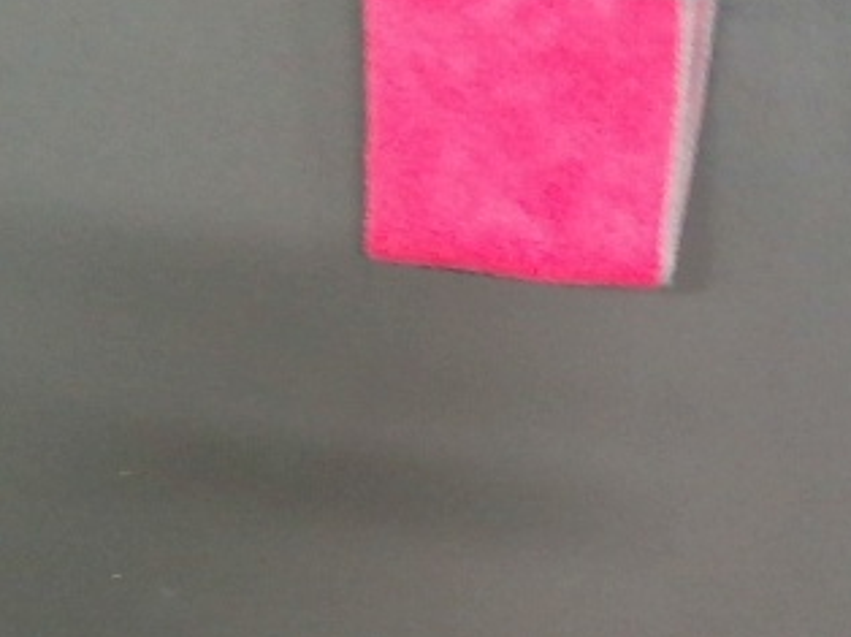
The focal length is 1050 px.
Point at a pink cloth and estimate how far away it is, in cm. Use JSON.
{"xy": [535, 109], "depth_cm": 38.9}
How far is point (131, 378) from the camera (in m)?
0.449
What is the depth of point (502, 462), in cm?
45.3
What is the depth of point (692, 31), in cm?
37.5
